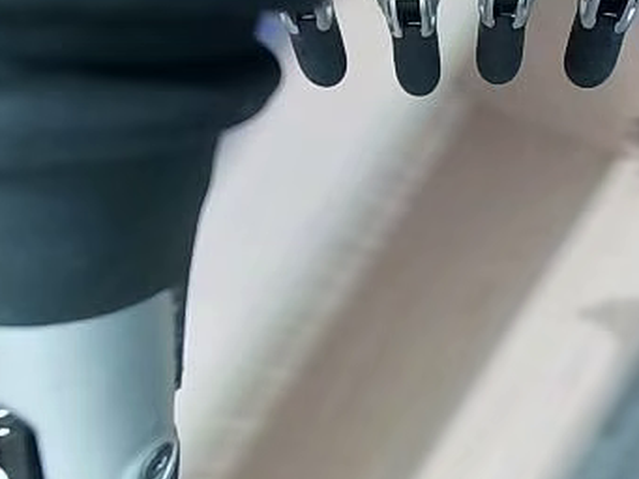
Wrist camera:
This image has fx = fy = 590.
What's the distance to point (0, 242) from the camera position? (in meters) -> Estimated at 0.055 meters.
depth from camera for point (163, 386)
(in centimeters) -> About 7.6 centimeters from the camera.
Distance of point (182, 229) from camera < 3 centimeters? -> no
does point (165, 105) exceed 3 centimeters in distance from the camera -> yes
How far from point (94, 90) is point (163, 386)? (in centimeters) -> About 4.1 centimeters apart.
